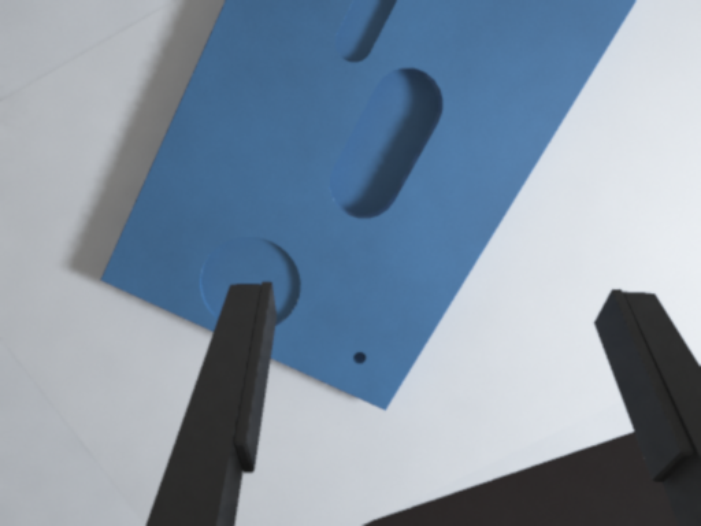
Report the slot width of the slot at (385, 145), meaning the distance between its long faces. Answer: 3.0 centimetres
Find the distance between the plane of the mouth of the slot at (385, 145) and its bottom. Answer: 0.9 centimetres
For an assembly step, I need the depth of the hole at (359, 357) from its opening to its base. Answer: 0.5 centimetres
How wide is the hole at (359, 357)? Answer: 0.6 centimetres
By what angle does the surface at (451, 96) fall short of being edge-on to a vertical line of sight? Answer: 90 degrees
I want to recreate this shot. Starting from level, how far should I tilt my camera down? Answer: 74 degrees
